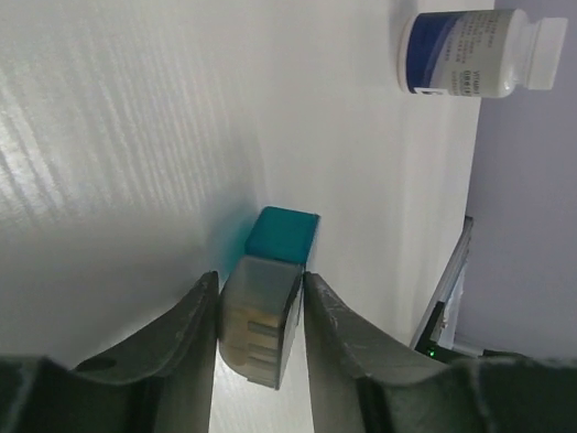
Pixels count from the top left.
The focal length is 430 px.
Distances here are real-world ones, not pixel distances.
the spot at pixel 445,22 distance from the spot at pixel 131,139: 23.0 cm
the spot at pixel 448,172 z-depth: 50.5 cm
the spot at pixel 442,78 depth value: 27.7 cm
